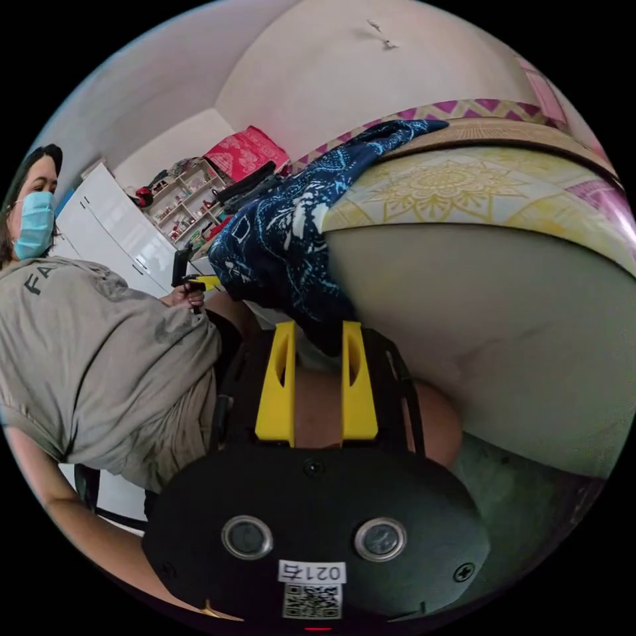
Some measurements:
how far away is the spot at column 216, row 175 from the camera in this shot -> Approx. 2.73 m.
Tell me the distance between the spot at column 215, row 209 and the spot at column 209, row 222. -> Approx. 0.29 m.
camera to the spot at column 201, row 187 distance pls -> Approx. 2.71 m.
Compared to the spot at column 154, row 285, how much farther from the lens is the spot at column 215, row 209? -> Approx. 0.66 m.
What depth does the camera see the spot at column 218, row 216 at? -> Approx. 3.14 m.
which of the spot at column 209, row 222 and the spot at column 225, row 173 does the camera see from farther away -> The spot at column 209, row 222.
